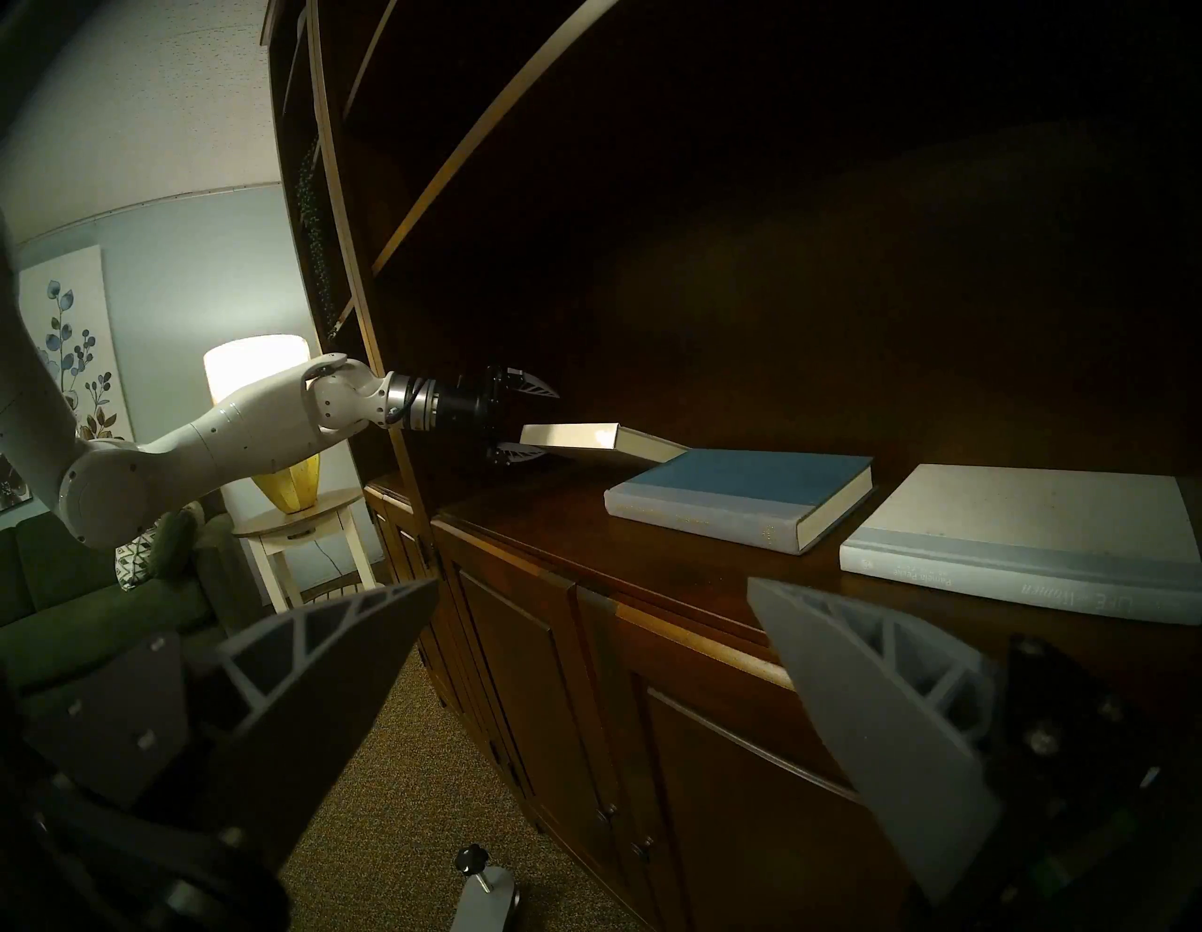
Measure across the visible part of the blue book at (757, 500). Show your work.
Real span ~ 25.6 cm
Edges: (605, 492), (854, 506)
Span in the image = sqrt((854 - 605)**2 + (506 - 492)**2) = 249 px
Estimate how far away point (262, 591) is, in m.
2.28
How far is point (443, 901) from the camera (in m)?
0.76
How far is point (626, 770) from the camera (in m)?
0.44
